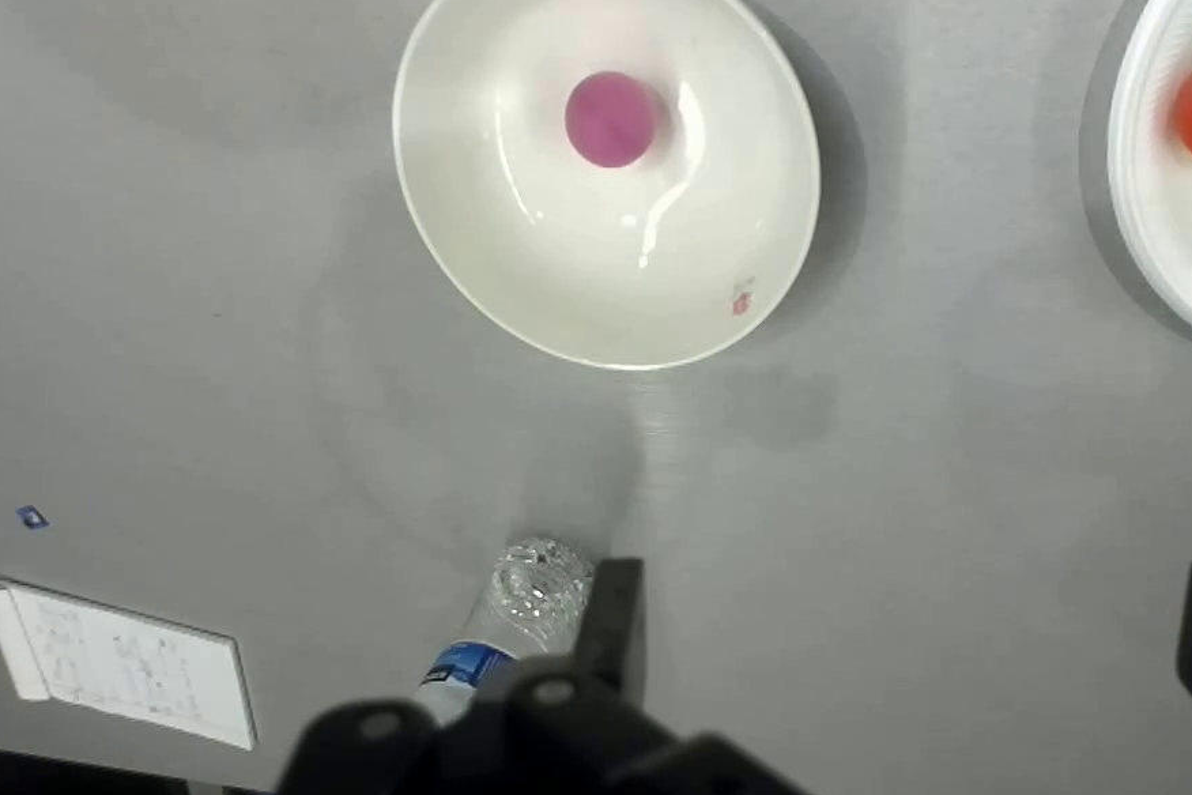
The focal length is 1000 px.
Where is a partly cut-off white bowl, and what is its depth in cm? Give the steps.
Location: (630, 266)
Edges: (399, 170), (819, 170)
Size in pixels = 819 - 399 = 420 px
Physical size ≈ 17.7 cm
Distance from the camera = focal length · physical size / size in pixels = 1000 · 17.7 / 420 = 42.1 cm
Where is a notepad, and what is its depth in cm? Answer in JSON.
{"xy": [97, 656], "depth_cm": 81.1}
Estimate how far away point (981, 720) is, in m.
0.636
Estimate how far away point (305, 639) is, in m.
0.738
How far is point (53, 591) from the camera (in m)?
0.772
